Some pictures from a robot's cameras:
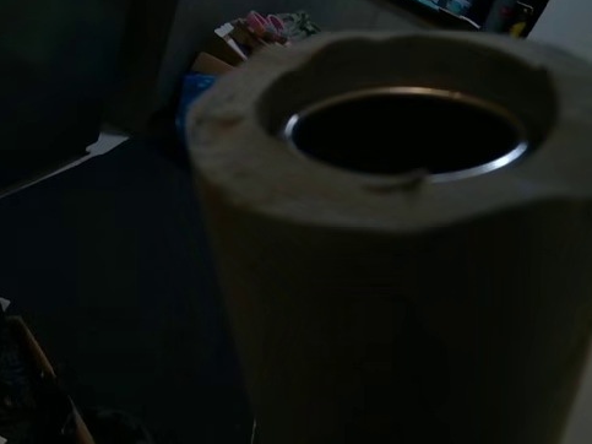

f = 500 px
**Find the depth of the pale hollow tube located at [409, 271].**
0.058 metres

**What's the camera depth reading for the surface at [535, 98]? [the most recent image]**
0.077 metres

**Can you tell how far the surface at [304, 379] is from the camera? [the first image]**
0.071 metres

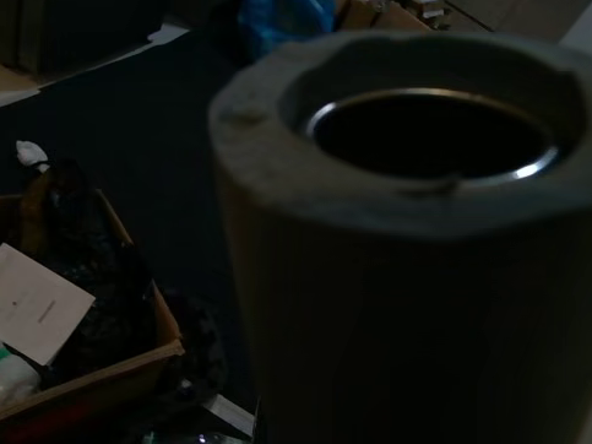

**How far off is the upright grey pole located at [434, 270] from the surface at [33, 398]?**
0.557 metres

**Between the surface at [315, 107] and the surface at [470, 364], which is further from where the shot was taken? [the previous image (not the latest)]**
the surface at [315, 107]

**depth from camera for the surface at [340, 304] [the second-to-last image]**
0.061 metres

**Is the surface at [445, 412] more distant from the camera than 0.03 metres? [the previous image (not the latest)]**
yes

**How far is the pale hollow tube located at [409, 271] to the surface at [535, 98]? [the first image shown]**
0.040 metres

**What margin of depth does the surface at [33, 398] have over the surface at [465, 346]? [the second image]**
0.446 metres

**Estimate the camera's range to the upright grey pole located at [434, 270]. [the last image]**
0.062 metres

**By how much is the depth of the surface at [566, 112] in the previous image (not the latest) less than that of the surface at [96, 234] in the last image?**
0.566 metres

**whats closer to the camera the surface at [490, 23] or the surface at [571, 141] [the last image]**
the surface at [571, 141]

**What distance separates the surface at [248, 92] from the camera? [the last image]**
0.086 metres

